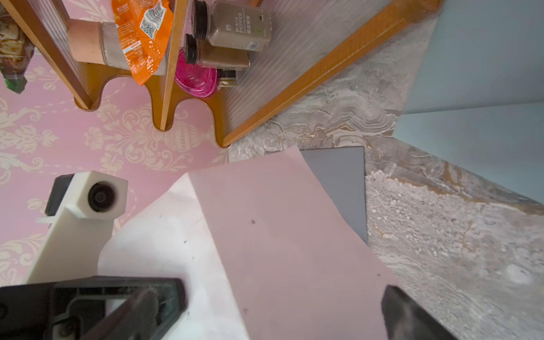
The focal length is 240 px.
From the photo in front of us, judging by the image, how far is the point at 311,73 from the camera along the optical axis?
255 millimetres

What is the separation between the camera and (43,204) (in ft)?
1.646

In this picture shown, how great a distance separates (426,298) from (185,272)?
185mm

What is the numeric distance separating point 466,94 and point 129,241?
234mm

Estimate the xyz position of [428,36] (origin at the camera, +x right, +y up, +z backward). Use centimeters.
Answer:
(11.3, 9.0, -17.1)

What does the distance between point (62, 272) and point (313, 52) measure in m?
0.283

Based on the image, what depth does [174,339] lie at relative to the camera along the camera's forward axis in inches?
4.57

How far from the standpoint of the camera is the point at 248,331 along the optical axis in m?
0.099

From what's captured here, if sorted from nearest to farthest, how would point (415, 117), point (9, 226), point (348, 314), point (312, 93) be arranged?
point (348, 314) < point (415, 117) < point (312, 93) < point (9, 226)

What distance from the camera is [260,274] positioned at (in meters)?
0.115

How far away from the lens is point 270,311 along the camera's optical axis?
0.346ft

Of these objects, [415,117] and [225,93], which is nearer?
[415,117]

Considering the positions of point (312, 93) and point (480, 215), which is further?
point (312, 93)

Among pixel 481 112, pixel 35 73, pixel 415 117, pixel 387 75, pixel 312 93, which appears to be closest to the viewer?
pixel 481 112

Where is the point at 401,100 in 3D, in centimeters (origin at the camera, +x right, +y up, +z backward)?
(10.5, 5.3, -19.3)

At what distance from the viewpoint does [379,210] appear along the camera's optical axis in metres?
0.221

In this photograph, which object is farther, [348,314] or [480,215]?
[480,215]

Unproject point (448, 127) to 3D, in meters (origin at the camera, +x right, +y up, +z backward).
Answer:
(0.122, 0.028, -0.166)

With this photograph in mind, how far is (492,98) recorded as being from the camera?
143 millimetres

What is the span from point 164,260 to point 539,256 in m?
0.208

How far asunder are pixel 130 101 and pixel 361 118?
58.4 centimetres

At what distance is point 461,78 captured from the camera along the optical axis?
0.156 metres

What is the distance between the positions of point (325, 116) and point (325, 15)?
0.104m
